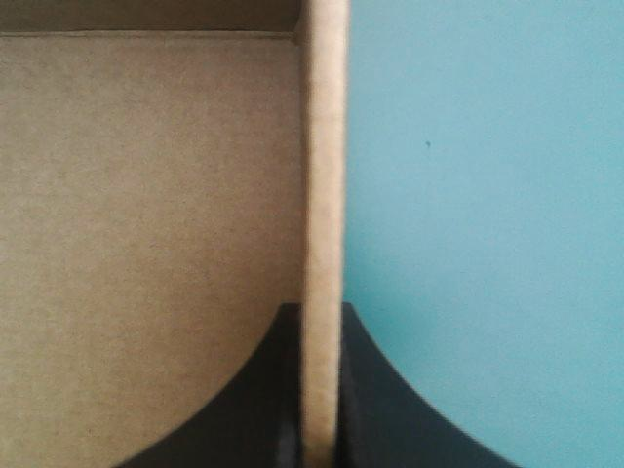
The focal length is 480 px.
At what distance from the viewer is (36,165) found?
6.52 inches

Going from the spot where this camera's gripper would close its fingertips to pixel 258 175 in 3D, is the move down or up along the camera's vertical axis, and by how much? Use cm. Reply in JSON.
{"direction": "up", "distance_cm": 4.4}

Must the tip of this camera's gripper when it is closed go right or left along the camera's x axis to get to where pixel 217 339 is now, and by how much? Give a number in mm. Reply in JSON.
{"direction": "left", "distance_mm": 34}

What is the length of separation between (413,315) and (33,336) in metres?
0.142

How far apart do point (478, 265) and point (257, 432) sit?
0.152 meters

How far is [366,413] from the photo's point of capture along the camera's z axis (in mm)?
73

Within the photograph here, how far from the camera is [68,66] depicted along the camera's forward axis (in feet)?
0.533

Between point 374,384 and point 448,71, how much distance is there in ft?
0.507

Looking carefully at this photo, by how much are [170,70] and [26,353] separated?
11.0cm

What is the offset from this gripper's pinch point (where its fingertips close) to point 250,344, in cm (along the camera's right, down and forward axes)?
(-2.3, 1.5, 4.8)

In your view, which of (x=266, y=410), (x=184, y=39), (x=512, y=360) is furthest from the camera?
(x=512, y=360)

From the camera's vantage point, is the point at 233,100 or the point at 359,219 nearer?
the point at 233,100

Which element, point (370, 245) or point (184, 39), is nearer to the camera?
point (184, 39)

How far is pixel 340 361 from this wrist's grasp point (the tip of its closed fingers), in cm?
3.4

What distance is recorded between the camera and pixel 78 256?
167mm

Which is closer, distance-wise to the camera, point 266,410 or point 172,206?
point 266,410

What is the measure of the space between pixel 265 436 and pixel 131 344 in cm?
11.9

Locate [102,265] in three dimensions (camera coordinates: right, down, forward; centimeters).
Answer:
(-7.2, 1.9, 16.7)

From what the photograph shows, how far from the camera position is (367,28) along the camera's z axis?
202 millimetres

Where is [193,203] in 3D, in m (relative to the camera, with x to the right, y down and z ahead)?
(-0.040, -0.003, 0.165)

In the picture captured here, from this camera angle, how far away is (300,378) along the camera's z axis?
8.3 cm

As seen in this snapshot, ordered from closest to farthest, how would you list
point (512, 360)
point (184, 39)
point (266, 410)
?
point (266, 410) → point (184, 39) → point (512, 360)

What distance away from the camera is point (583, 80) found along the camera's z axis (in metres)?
0.199

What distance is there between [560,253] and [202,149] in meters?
0.147

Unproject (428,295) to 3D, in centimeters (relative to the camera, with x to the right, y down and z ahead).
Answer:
(4.8, 3.5, 19.9)

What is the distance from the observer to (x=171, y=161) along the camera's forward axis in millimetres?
164

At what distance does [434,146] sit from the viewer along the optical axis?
0.200m
